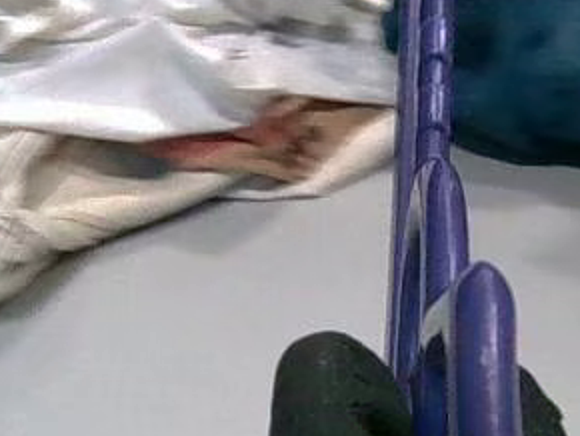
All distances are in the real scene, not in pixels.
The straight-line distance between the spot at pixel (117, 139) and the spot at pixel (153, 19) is 7 cm.
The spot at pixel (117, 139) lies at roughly 43 cm from the camera.
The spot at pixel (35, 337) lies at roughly 36 cm from the camera.
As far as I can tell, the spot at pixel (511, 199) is 42 cm from the camera.
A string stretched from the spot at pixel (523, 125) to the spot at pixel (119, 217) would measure 22 cm.
